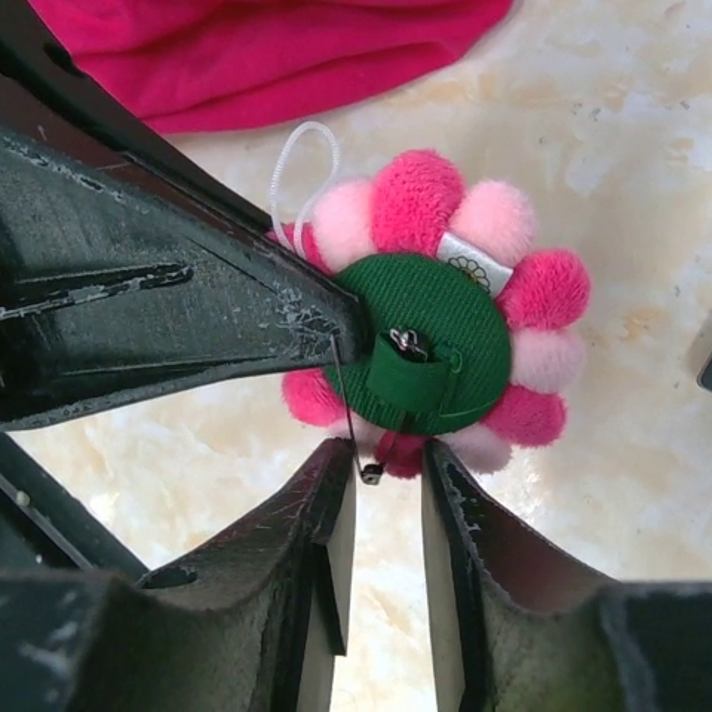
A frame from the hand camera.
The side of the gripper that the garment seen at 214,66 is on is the left.
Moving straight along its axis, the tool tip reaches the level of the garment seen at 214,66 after 175 mm.
